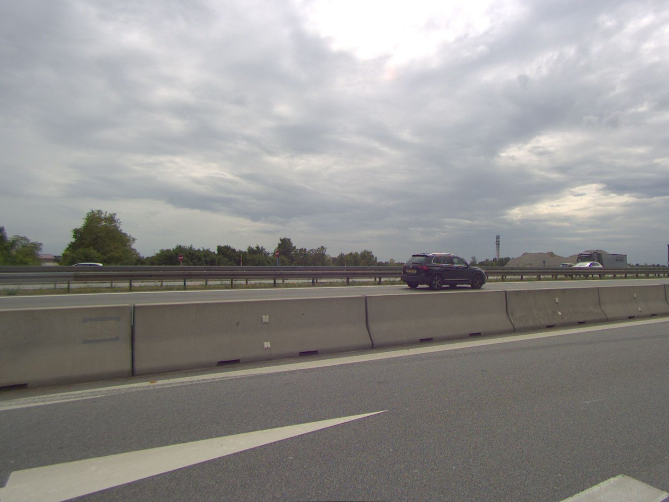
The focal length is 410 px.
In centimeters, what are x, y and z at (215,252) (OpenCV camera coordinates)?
(-1792, 20, 6229)

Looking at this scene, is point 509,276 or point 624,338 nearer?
point 624,338

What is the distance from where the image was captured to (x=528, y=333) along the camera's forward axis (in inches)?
312

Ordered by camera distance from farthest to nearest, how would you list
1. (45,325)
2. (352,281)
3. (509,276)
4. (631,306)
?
(509,276) > (352,281) > (631,306) > (45,325)

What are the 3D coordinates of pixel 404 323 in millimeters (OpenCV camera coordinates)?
(1235, 1240, 7246)

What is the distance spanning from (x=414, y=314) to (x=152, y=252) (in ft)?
210

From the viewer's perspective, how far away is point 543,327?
8.60 m

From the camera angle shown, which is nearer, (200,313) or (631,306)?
(200,313)

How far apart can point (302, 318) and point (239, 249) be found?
5979 centimetres

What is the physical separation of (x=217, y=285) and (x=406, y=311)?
12262 millimetres

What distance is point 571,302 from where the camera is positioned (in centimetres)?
971

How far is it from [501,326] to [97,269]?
1691cm

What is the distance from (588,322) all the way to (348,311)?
604cm

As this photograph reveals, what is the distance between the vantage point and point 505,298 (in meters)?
8.56

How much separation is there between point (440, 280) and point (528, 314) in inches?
399

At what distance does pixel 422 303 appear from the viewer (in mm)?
7493

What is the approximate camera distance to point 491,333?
306 inches

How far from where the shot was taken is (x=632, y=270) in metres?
36.0

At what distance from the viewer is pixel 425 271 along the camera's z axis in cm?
1836

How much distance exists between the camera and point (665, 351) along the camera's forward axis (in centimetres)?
652

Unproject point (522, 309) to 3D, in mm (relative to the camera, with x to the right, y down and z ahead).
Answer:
(4082, 1226, 8814)

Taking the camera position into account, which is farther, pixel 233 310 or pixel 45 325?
pixel 233 310

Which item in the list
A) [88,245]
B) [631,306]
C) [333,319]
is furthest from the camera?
[88,245]
